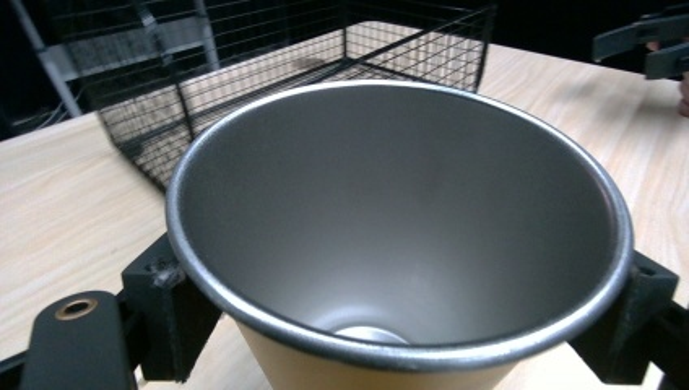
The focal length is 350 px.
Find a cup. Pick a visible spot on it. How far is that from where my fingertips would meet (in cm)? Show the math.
Where the fingertips would meet: pixel (374, 218), depth ~ 11.4 cm
Cup: pixel (389, 202), depth ~ 11.0 cm
Forward = object depth - fingertip depth = 11.0 - 11.4 = -0.4 cm
Right of the fingertips ~ 0.4 cm
Down from the fingertips ~ -0.5 cm
Total distance = sqrt(forward**2 + right**2 + down**2) = sqrt((-0.4)**2 + 0.4**2 + (-0.5)**2) = 0.8 cm
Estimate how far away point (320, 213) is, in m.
0.110
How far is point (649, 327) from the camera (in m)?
0.067
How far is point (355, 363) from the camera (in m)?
0.040
